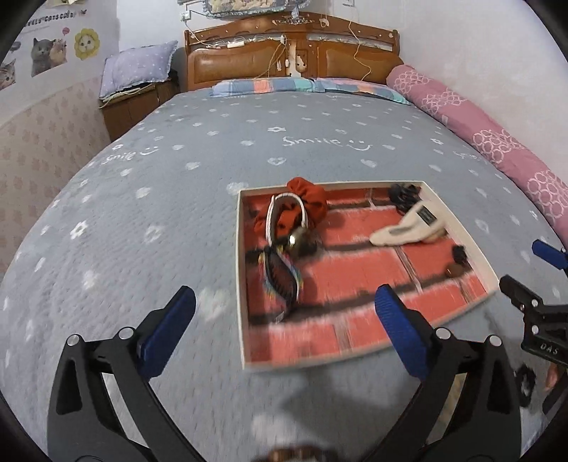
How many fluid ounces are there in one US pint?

One US pint is 16 US fluid ounces.

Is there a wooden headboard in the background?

Yes, there is.

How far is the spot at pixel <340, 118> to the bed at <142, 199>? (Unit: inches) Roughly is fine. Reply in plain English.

I get 28 in.

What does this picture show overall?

A shallow container with a reddish-brown inside, holding a few soft looped items, sits on a grey bedspread as black gripper fingers reach in from the edges.

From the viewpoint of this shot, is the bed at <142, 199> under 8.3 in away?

No

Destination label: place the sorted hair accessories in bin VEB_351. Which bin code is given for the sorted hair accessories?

The bin code is VEB_351.

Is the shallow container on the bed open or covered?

It is open.

